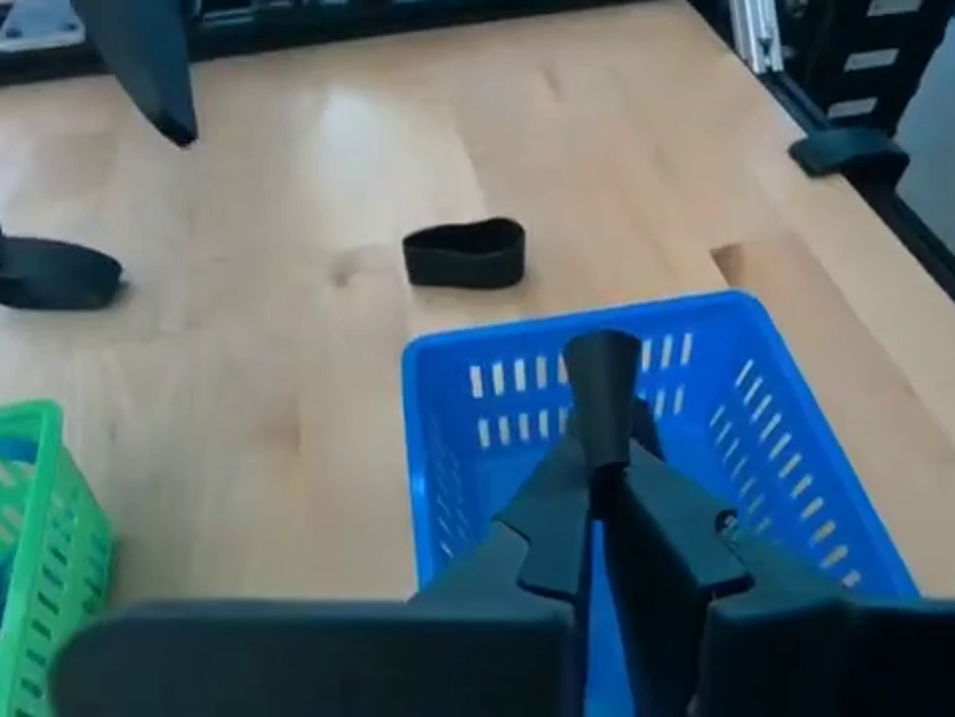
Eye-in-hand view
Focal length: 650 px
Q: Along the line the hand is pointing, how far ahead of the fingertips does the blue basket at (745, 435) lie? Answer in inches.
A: 3.6 inches
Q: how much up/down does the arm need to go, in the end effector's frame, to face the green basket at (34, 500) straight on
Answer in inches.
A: 1.4 inches down
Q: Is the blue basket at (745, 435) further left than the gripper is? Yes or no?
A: No
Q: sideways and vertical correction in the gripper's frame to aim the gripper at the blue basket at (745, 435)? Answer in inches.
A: 2.3 inches right, then 1.5 inches down
